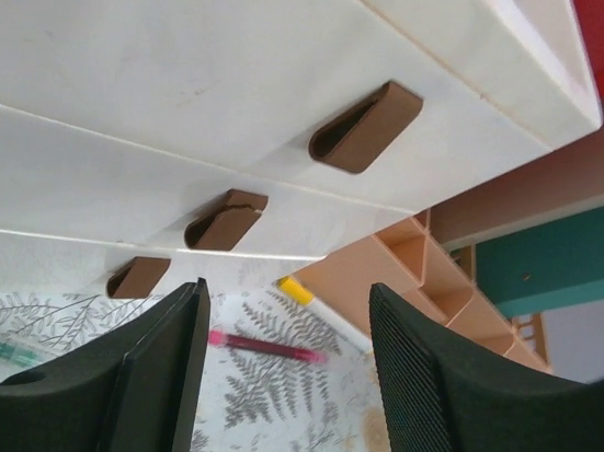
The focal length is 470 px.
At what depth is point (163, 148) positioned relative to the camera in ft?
0.49

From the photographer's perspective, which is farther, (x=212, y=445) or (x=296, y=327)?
(x=296, y=327)

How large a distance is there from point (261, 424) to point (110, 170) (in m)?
0.23

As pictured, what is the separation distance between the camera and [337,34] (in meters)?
0.12

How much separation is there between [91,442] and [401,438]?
0.07 m

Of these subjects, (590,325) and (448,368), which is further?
(590,325)

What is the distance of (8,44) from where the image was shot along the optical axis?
10.1cm

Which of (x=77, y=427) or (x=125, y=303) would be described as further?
(x=125, y=303)

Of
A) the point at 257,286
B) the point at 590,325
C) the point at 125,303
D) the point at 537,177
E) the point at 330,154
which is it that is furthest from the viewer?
the point at 590,325

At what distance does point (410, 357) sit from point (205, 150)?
0.10 m

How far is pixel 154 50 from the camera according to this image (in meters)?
0.11

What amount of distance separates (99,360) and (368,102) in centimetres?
10.6

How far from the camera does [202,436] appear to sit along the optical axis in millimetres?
288

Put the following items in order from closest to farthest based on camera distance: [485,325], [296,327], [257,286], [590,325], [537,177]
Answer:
[257,286] < [296,327] < [537,177] < [485,325] < [590,325]

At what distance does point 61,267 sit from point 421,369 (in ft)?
0.64

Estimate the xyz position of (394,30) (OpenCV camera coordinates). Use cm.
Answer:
(2.3, -5.0, 12.1)

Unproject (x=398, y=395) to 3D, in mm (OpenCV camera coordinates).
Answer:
(22, 38, 107)

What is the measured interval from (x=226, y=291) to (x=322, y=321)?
10.8 cm

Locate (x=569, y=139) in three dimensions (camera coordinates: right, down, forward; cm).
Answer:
(12.2, -3.9, 21.6)

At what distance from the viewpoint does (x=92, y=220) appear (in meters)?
0.19

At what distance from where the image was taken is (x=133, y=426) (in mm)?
80

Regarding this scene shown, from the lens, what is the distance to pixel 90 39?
0.342 feet

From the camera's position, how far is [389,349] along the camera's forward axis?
11.4 centimetres
